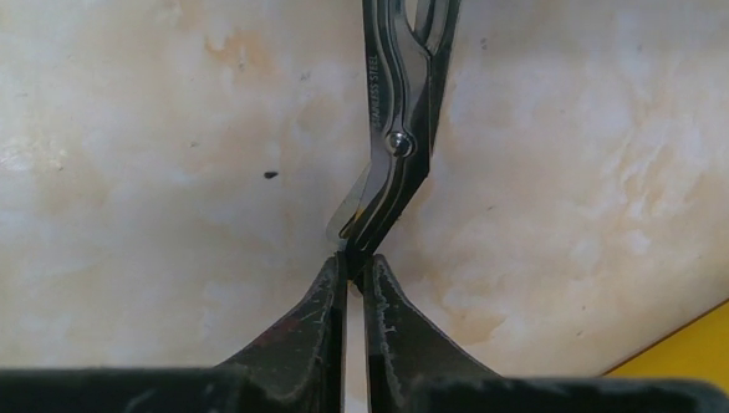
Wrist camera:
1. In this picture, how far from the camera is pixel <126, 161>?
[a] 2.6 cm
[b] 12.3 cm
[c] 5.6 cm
[b]
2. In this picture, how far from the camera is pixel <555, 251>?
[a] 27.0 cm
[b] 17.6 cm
[b]
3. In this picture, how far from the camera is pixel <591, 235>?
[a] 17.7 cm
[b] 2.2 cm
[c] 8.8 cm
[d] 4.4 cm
[a]
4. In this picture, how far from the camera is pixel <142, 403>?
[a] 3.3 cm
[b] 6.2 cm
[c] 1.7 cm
[a]
